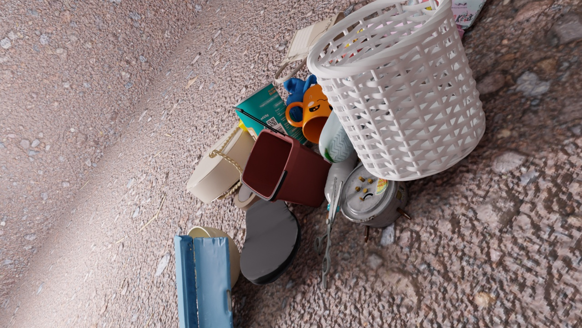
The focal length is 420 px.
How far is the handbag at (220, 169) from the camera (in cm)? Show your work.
Endpoints: (246, 129), (198, 198)
Real span ≈ 20.8 cm
Apparent span = sqrt((246 - 198)^2 + (198 - 129)^2) = 84 px
Depth = focal length * real span / apparent span = 420 * 20.8 / 84 = 104.0 cm
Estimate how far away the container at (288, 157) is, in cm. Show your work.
Endpoints: (234, 107), (319, 206)
Real span ≈ 23.4 cm
Apparent span = sqrt((319 - 234)^2 + (206 - 107)^2) = 130 px
Depth = focal length * real span / apparent span = 420 * 23.4 / 130 = 75.6 cm
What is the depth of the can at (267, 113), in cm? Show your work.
Endpoints: (266, 84), (304, 144)
Real span ≈ 14.8 cm
Apparent span = sqrt((304 - 266)^2 + (144 - 84)^2) = 71 px
Depth = focal length * real span / apparent span = 420 * 14.8 / 71 = 87.5 cm
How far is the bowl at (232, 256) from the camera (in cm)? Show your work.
Endpoints: (194, 226), (237, 279)
Real span ≈ 13.8 cm
Apparent span = sqrt((237 - 194)^2 + (279 - 226)^2) = 68 px
Depth = focal length * real span / apparent span = 420 * 13.8 / 68 = 85.2 cm
